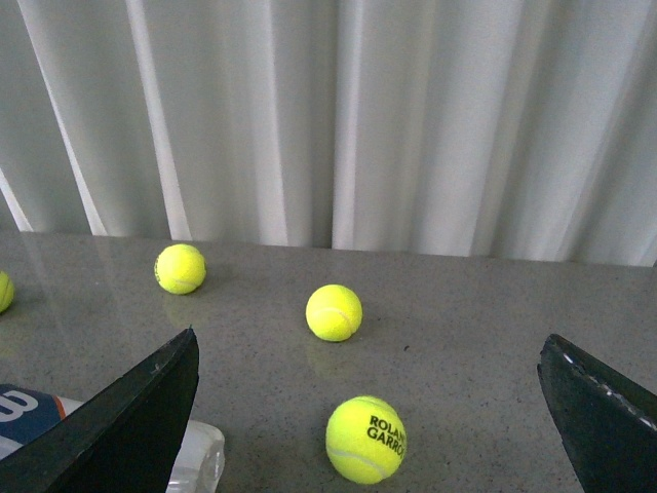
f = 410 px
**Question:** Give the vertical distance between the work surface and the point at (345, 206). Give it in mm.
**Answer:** roughly 79 mm

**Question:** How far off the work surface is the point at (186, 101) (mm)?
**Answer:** roughly 235 mm

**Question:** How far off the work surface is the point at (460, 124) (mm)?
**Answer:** roughly 216 mm

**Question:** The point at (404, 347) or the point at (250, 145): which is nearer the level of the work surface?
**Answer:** the point at (404, 347)

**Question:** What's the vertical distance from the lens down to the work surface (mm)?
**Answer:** roughly 347 mm

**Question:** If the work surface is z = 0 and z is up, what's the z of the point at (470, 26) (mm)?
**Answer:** roughly 338 mm

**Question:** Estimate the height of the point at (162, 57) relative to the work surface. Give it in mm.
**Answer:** roughly 294 mm

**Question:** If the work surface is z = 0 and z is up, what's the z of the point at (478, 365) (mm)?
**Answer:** roughly 0 mm

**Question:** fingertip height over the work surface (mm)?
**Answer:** roughly 277 mm

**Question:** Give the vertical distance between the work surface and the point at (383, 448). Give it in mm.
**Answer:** roughly 52 mm

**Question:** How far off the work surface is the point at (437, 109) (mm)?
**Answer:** roughly 233 mm

